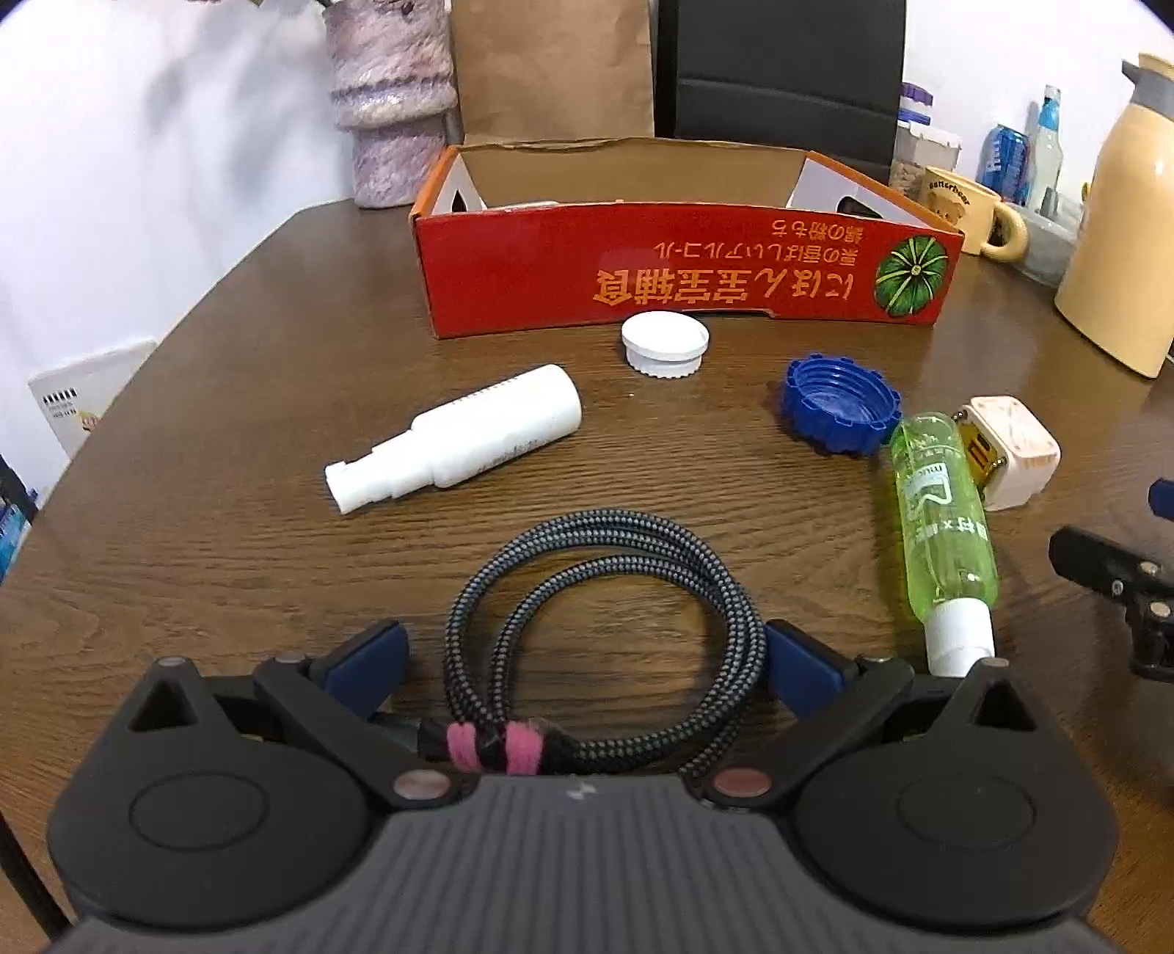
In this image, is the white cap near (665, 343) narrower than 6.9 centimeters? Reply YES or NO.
YES
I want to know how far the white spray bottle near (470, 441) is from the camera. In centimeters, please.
approx. 19 centimeters
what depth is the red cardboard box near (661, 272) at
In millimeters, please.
approx. 262 millimeters
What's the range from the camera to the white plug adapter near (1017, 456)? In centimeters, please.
approx. 17 centimeters
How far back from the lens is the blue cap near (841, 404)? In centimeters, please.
approx. 21 centimeters
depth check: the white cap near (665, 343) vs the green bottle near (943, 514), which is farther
the white cap
